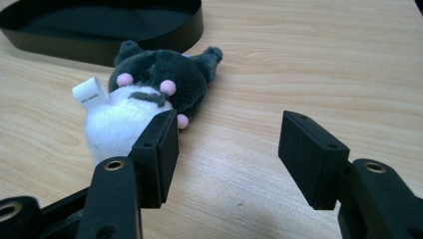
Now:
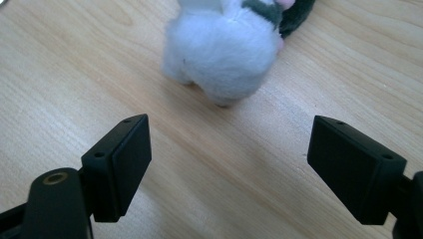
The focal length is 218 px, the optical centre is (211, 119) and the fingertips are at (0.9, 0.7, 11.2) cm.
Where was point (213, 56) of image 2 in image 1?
[111, 133]
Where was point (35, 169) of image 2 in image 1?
out of view
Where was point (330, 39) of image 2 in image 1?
[236, 108]
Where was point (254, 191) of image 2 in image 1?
out of view
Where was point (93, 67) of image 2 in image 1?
[41, 184]
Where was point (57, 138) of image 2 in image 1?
out of view
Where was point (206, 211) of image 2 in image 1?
out of view
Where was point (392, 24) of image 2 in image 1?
[279, 87]
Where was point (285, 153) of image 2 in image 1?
[221, 209]
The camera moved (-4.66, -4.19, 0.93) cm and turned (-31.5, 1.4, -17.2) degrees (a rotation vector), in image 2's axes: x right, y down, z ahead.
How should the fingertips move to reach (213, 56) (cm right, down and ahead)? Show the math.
Same point in image 1: (111, 133)
Lens distortion: small
Corrected for the turn = (111, 133) rotated by (31.5, -1.4, 17.2) degrees = (107, -35)
Parallax in x = 107 - 213 = -106 px
Pixels from centre = 107 - 211 = -104 px
Depth = (focal length * move right - pixels from centre * move ahead) / parallax = (218 * (-4.66) - (-104) * 0.93) / (-106) = (-1015.88 - (-96.72)) / (-106) = -919.16 / (-106) = 8.7 cm
Right of the camera = (x - centre x) * depth / focal length = (213 - 211) * 8.7 / 218 = 0.1 cm
Down from the camera = (y - centre y) * depth / focal length = (56 - 119) * 8.7 / 218 = -2.5 cm
From the fingertips = (right, down, depth) - fingertips = (0.1, -2.5, 8.7) - (0.9, 0.7, 11.2) = (-0.8, -3.2, -2.5) cm
Would closing now pinch that exact spot? no
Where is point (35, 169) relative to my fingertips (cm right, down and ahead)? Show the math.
Same point in image 1: out of view, so can't triangulate
Estimated depth ~ 11.8 cm
Right of the camera = (x - centre x) * depth / focal length = (35 - 211) * 11.8 / 218 = -9.5 cm
Down from the camera = (y - centre y) * depth / focal length = (169 - 119) * 11.8 / 218 = 2.7 cm
From the fingertips = (right, down, depth) - fingertips = (-9.5, 2.7, 11.8) - (0.9, 0.7, 11.2) = (-10.4, 2.0, 0.6) cm
Would closing now pinch that exact spot? no
